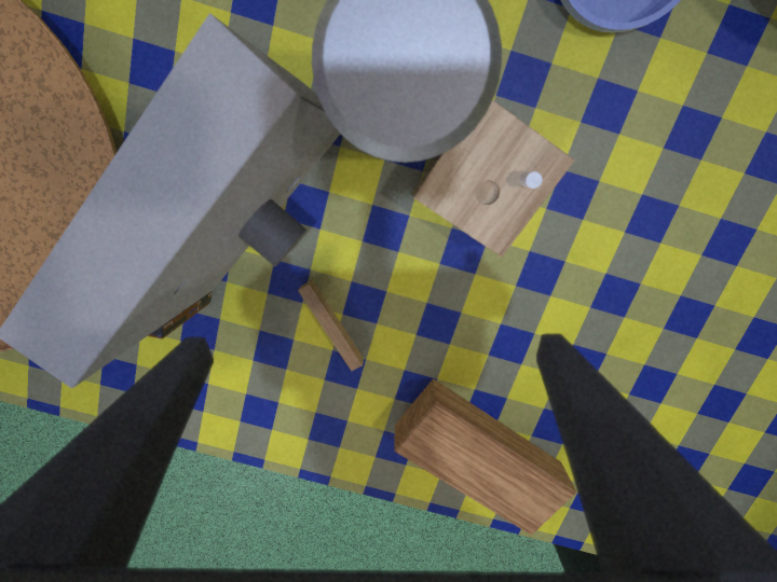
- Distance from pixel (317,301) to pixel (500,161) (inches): 5.3
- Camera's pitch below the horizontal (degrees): 73
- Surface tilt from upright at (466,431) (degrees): 89
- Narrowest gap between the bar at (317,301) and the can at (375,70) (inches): 3.5
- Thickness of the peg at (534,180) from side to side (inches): 0.3
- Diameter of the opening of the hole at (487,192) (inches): 0.5
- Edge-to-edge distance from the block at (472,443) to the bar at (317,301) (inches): 1.8
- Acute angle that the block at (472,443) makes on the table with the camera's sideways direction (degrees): 35
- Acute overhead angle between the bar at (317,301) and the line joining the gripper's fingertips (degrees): 61
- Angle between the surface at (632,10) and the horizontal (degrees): 0
